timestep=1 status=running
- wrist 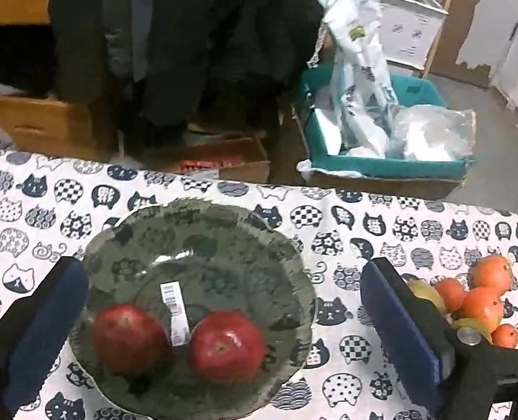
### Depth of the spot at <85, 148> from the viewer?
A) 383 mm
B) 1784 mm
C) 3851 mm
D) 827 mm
D)

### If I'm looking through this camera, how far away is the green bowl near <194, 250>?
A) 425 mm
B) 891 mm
A)

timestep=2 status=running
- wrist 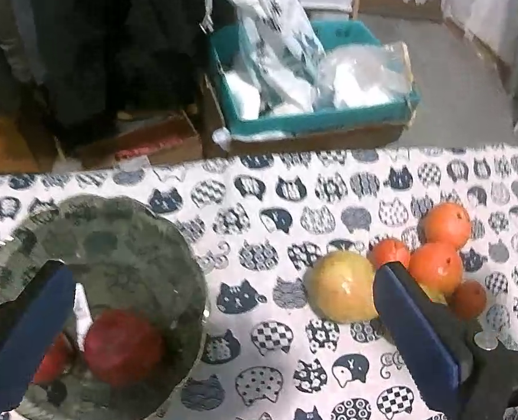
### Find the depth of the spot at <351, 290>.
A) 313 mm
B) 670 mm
A)

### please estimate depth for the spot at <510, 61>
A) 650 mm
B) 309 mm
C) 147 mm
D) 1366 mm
D)

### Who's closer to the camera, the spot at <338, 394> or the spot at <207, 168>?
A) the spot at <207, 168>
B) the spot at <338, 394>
B)

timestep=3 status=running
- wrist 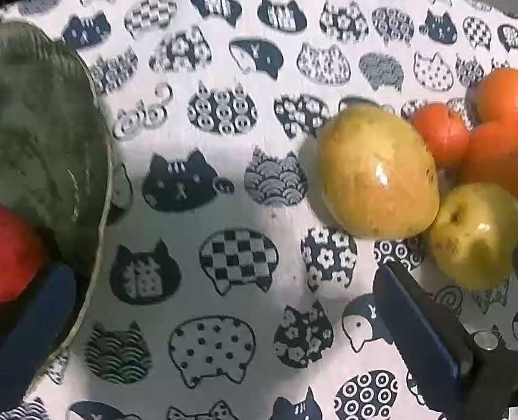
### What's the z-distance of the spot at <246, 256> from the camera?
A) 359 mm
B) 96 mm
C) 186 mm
C)

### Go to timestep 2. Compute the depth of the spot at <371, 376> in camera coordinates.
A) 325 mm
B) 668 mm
A)

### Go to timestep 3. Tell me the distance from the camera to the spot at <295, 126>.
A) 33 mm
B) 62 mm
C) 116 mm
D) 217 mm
D)

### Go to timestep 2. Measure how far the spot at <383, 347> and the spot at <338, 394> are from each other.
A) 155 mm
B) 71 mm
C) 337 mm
B)

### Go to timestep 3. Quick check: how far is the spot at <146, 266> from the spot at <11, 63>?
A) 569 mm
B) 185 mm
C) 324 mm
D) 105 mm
B)

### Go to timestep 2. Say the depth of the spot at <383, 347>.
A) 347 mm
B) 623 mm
A)

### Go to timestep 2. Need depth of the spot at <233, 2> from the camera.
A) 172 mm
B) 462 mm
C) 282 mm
B)

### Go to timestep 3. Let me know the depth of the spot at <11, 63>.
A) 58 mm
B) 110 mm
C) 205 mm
C)

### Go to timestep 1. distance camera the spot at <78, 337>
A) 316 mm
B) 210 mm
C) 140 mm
A)

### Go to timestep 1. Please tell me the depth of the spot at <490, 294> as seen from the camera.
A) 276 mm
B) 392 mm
B)

